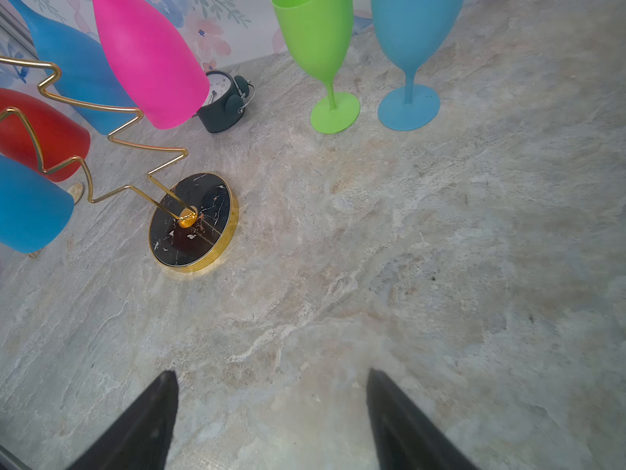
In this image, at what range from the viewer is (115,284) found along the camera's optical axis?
39.2 centimetres

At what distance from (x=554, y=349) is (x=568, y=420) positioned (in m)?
0.05

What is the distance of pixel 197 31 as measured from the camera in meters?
0.51

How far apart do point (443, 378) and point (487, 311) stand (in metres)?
0.07

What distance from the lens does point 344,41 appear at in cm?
30.0

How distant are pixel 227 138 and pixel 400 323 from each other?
0.39 metres

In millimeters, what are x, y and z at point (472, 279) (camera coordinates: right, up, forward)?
(153, -41, 288)

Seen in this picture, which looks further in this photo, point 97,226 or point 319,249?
point 97,226

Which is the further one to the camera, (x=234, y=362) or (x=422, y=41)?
(x=234, y=362)

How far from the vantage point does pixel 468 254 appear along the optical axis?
0.30 m

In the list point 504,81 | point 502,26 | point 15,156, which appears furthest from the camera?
point 502,26

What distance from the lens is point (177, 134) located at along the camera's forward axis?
1.631 feet

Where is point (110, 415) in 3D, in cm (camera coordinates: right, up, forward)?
(-27.0, -22.7, 31.2)

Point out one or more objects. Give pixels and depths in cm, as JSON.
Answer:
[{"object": "small dark clock", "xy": [225, 105], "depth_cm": 42.5}]

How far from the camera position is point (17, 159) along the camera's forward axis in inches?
9.19

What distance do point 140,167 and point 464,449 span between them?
0.61 meters

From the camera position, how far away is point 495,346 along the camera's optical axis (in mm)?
264

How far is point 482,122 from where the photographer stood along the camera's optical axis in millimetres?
351
